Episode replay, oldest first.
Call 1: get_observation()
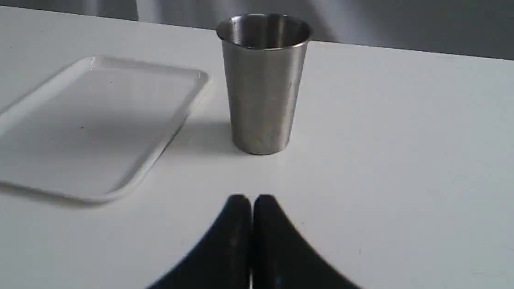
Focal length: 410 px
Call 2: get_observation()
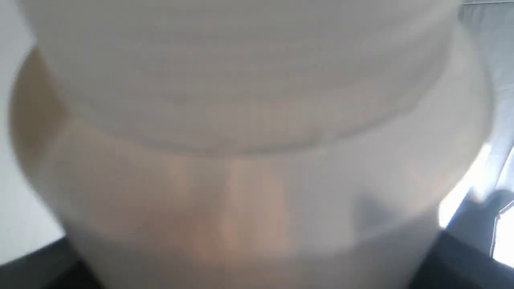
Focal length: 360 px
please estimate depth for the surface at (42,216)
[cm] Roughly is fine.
27 cm

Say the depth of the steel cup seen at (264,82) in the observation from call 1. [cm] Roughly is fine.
37 cm

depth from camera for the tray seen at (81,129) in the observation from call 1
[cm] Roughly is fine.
44 cm

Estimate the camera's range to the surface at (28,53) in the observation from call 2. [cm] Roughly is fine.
24 cm

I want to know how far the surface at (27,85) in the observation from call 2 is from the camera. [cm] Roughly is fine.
24 cm

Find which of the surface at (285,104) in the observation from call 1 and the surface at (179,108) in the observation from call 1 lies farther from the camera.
the surface at (179,108) in the observation from call 1

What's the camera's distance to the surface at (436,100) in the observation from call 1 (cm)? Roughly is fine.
53 cm

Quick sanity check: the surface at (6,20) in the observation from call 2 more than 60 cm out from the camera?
no

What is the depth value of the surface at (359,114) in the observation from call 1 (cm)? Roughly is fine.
50 cm

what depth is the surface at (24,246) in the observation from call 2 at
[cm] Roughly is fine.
26 cm

